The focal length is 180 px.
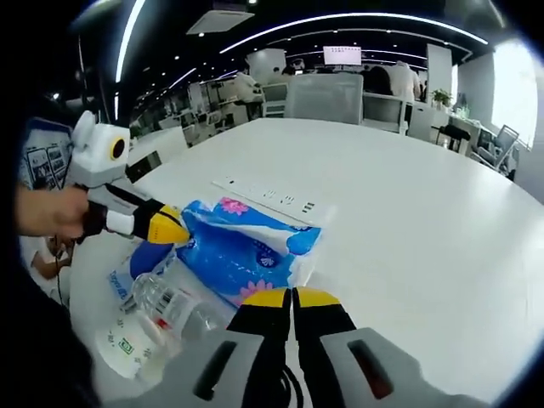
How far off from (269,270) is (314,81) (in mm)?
1052

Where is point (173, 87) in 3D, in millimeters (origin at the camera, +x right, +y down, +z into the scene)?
(-3536, -3694, 3783)

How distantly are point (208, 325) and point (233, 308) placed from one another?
0.06 m

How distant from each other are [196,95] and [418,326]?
20.495 ft

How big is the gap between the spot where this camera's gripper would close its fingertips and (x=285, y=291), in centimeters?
2.2

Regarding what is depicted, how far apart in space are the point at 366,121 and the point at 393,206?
4.875ft

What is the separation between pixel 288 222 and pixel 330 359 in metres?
0.25

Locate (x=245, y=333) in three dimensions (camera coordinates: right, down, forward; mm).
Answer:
(-19, 55, 63)

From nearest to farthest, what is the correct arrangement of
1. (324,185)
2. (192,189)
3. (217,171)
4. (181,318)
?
(181,318), (324,185), (192,189), (217,171)

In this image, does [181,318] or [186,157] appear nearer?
[181,318]

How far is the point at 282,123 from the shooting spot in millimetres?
830

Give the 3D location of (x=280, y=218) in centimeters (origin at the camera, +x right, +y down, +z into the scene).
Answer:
(-1.2, 1.9, 30.4)

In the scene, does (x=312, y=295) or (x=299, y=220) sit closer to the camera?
(x=312, y=295)

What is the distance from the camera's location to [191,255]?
172 mm

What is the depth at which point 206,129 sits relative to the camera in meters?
3.92

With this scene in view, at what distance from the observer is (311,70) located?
2.65m

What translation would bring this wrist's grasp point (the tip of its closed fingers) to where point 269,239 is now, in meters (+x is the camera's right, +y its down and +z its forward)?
(-0.027, -0.028, 0.025)

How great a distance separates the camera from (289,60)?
2640mm

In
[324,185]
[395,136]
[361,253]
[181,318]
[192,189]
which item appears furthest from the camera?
[395,136]

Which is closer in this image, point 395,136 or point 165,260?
point 165,260

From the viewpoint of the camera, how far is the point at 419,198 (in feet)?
0.99

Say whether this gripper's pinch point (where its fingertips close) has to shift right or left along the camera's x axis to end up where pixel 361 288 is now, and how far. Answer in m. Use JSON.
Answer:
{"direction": "right", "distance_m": 0.078}

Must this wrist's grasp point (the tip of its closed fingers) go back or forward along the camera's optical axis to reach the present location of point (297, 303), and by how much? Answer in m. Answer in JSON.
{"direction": "back", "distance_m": 0.035}

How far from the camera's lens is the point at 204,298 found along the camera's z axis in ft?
0.65

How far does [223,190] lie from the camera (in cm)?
39.2

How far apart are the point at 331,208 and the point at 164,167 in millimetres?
692

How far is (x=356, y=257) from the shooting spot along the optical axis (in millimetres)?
228
